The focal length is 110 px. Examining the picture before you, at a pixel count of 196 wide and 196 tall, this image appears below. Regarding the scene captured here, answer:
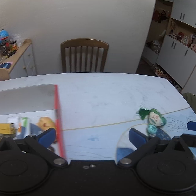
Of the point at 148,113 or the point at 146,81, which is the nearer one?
the point at 148,113

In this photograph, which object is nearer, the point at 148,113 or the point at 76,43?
the point at 148,113

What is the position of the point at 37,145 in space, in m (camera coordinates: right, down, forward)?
(-0.047, 0.036, 0.072)

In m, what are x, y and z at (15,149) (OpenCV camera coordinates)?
(-0.058, 0.036, 0.057)

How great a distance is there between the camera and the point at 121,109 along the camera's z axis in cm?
41.8

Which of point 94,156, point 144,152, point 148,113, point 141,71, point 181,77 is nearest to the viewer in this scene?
point 144,152

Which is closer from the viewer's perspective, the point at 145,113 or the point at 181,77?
the point at 145,113

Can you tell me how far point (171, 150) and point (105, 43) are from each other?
1059 mm

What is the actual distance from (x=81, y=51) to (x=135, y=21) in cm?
69.5

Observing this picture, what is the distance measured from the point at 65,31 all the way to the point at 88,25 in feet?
0.77

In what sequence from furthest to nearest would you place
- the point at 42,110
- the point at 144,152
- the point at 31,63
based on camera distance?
the point at 31,63
the point at 42,110
the point at 144,152

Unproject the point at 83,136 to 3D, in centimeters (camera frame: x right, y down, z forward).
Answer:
(-4.4, 11.4, 31.9)

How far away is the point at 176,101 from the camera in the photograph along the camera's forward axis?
20.51 inches

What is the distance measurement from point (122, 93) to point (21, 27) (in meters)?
1.07

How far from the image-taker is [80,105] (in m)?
0.41

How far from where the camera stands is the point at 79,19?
2.813ft

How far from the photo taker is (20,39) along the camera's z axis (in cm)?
71.4

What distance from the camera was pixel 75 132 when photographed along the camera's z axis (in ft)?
1.06

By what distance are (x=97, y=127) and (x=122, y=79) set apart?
0.31m

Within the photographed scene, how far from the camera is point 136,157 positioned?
0.06 metres

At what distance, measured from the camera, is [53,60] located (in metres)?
1.08

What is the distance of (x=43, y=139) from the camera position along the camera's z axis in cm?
10.1

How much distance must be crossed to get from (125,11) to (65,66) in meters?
0.85
